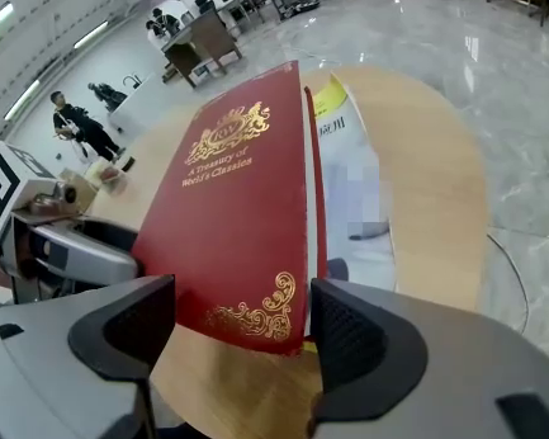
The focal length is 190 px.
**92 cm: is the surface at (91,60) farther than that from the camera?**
Yes

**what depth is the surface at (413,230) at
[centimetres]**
Looks like 13.4 cm.

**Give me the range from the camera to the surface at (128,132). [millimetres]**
Around 2446 mm.

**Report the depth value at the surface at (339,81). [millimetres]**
174 mm or so.

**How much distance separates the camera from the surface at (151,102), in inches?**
81.9 in, roughly.

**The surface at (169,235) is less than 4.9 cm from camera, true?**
No

